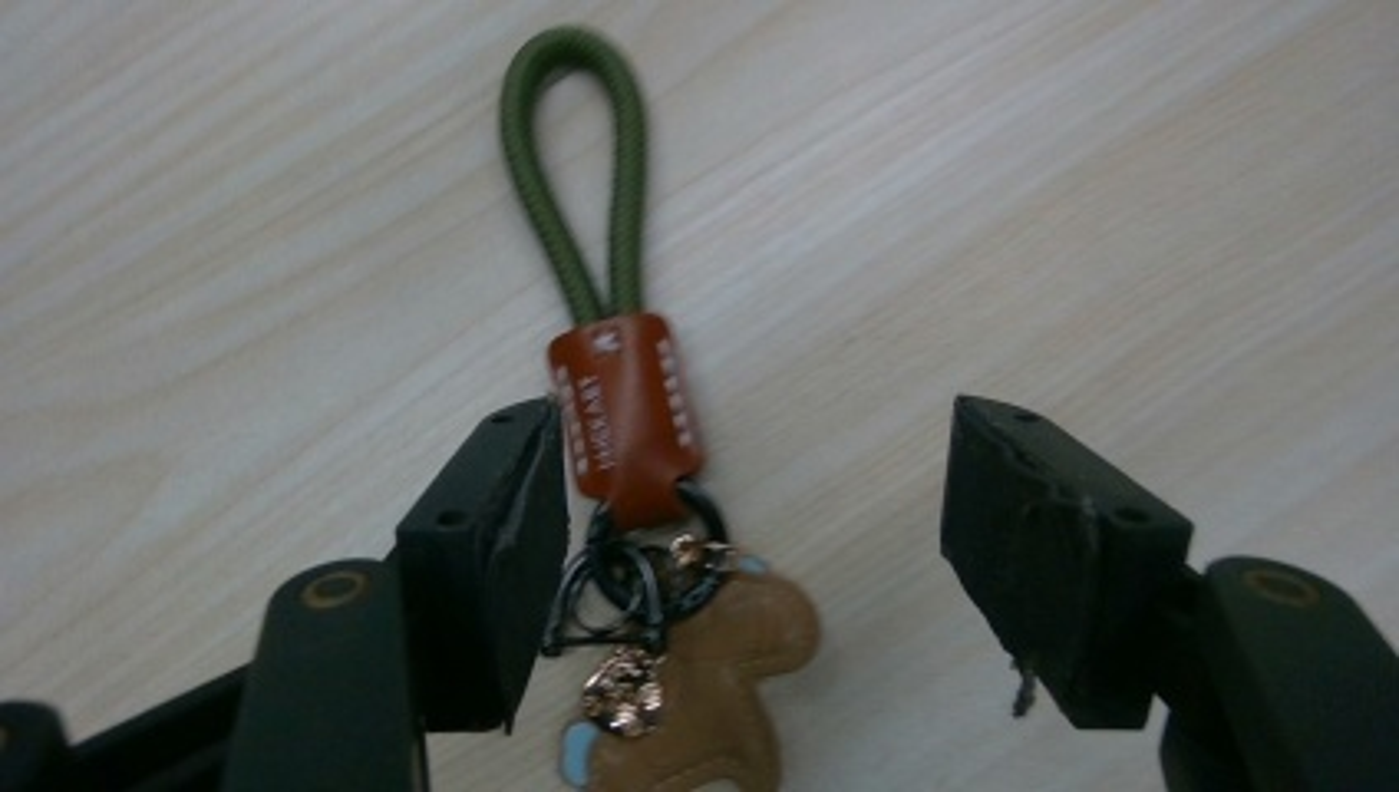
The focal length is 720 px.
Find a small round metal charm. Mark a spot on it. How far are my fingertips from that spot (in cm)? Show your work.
Where the fingertips would meet: at (760, 443), depth: about 11.4 cm
Small round metal charm: at (625, 701), depth: about 13.6 cm
Ahead = object depth - fingertip depth = 13.6 - 11.4 = 2.2 cm
Right of the fingertips: about -2.4 cm
Down from the fingertips: about 5.1 cm
Total distance = sqrt(ahead^2 + right^2 + down^2) = sqrt(2.2^2 + (-2.4)^2 + 5.1^2) = 6.1 cm
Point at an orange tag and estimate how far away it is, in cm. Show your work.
Pixel: (618, 387)
Edges: (602, 320), (653, 525)
Size in the image = sqrt((653 - 602)^2 + (525 - 320)^2) = 211 px
True size: about 4.1 cm
Distance = focal length * true size / size in the image = 720 * 4.1 / 211 = 14.0 cm
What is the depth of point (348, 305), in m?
0.150
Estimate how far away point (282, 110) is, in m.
0.155
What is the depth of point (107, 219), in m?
0.153
